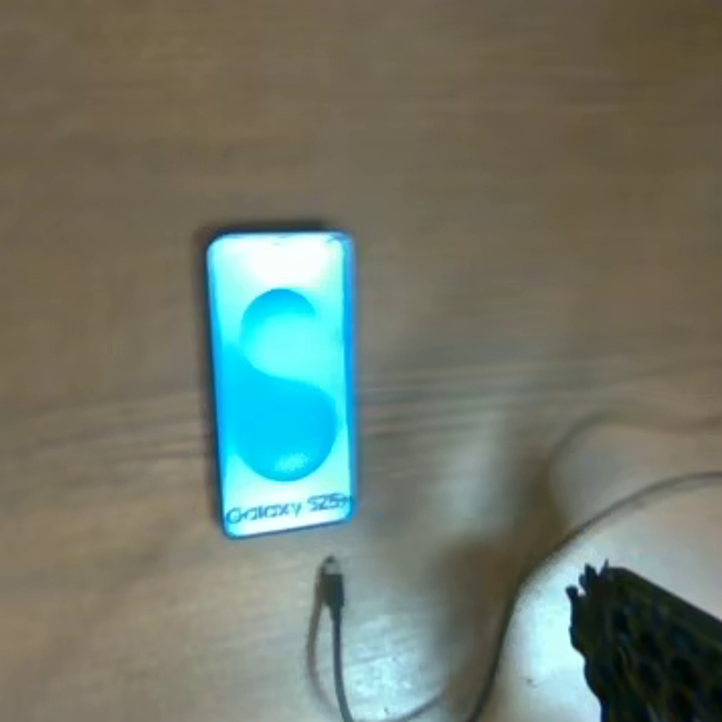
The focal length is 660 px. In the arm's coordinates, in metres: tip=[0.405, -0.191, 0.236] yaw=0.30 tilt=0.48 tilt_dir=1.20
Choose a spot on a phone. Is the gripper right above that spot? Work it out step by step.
Phone: pixel (280, 274)
Going straight down, the gripper lands at: (134, 391)
Error right in the picture ≈ 0.073 m
Error up in the picture ≈ 0.059 m
Picture right, in the arm's axes = (cos(yaw), sin(yaw)) = (cos(0.30), sin(0.30)) = (0.955, 0.296)
Picture up, in the arm's axes = (-sin(yaw), cos(yaw)) = (-0.296, 0.955)
Move = error right × picture right + error up × picture up = 0.073 × (0.955, 0.296) + 0.059 × (-0.296, 0.955) = (0.052, 0.078) m
Target = tip + move = (0.405, -0.191) + (0.052, 0.078) = (0.457, -0.113) m
Distance to move = √(0.052² + 0.078²) = 0.094 m
Lined up (within 0.02 m)? 0.094 ≥ 0.02, so no
